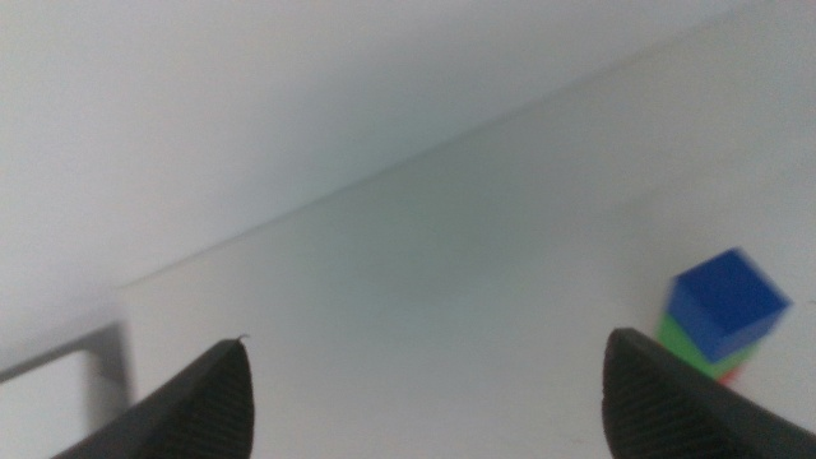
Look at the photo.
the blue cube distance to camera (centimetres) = 36
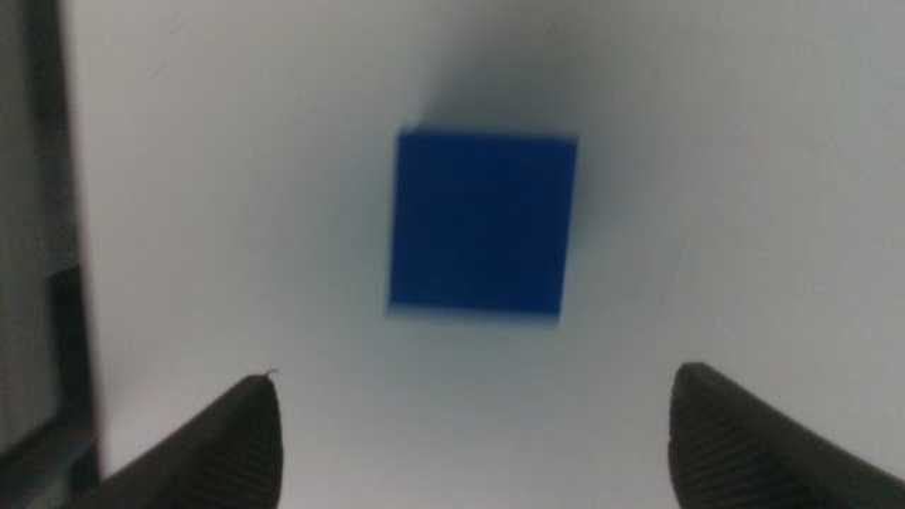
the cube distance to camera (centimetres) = 17
